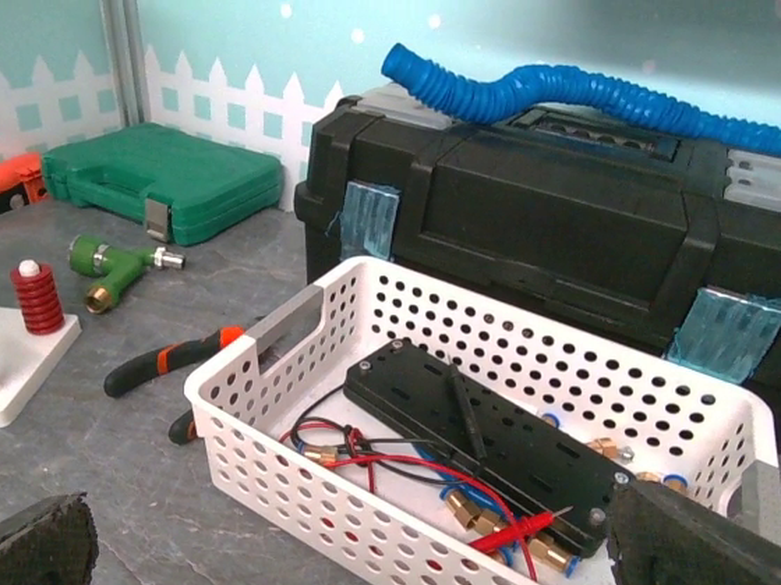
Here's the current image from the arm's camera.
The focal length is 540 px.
How long do you think the smaller red spring is in millimeters? 60
